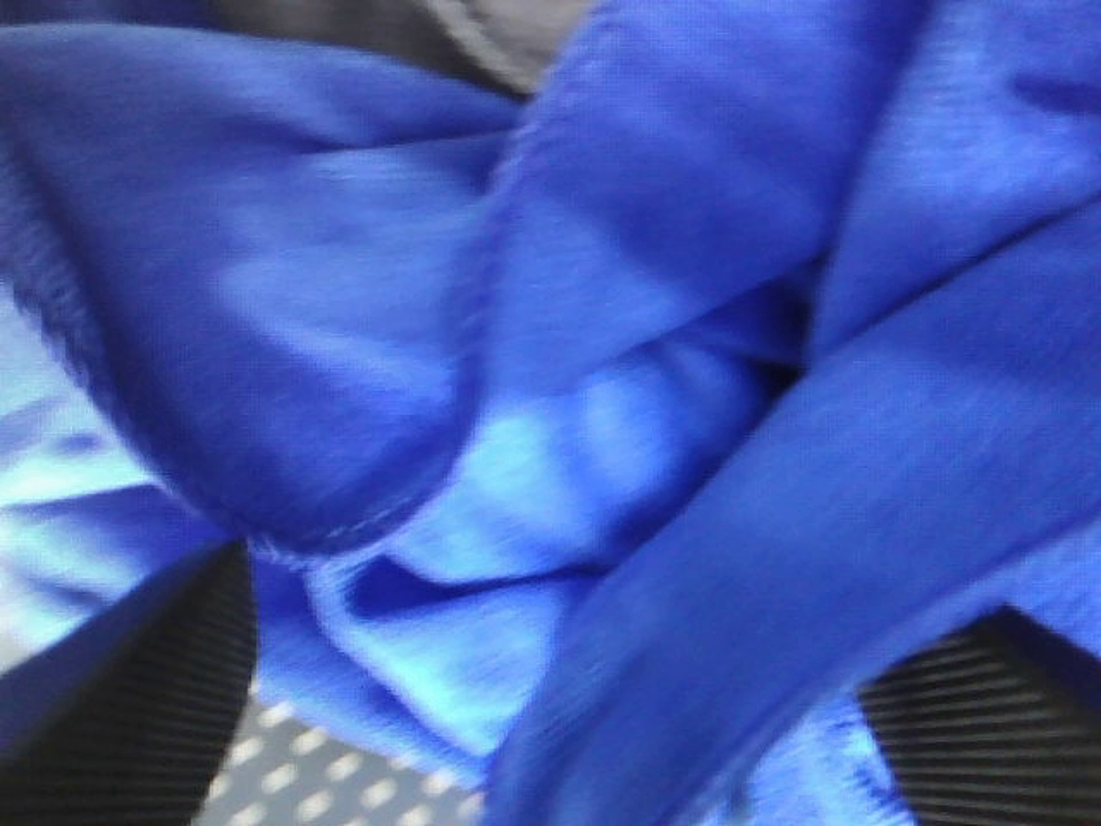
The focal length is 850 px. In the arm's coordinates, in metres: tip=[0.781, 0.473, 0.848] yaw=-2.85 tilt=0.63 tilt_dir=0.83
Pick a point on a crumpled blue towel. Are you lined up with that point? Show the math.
Crumpled blue towel: pixel (346, 310)
Going straight down, the gripper lands at: (649, 462)
Gap right in the picture: about -0.048 m
Gap up in the picture: about 0.023 m
Picture right, in the arm's axes = (cos(yaw), sin(yaw)) = (cos(-2.85), sin(-2.85)) = (-0.958, -0.287)
Picture up, in the arm's axes = (-sin(yaw), cos(yaw)) = (0.287, -0.958)
Move = gap right * picture right + gap up * picture up = -0.048 * (-0.958, -0.287) + 0.023 * (0.287, -0.958) = (0.053, -0.008) m
Target = tip + move = (0.781, 0.473) + (0.053, -0.008) = (0.834, 0.465) m
Length of the move = sqrt(0.053^2 + (-0.008)^2) = 0.054 m
Lined up (within 0.02 m)? 0.054 >= 0.02, so no
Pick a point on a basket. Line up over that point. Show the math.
Basket: pixel (312, 783)
Going straight down, the gripper lands at: (649, 462)
Gap right in the picture: about -0.055 m
Gap up in the picture: about -0.097 m
Picture right, in the arm's axes = (cos(yaw), sin(yaw)) = (cos(-2.85), sin(-2.85)) = (-0.958, -0.287)
Picture up, in the arm's axes = (-sin(yaw), cos(yaw)) = (0.287, -0.958)
Move = gap right * picture right + gap up * picture up = -0.055 * (-0.958, -0.287) + (-0.097) * (0.287, -0.958) = (0.025, 0.109) m
Target = tip + move = (0.781, 0.473) + (0.025, 0.109) = (0.806, 0.582) m
Length of the move = sqrt(0.025^2 + 0.109^2) = 0.112 m
Lined up before the move (within 0.02 m)? 0.112 >= 0.02, so no
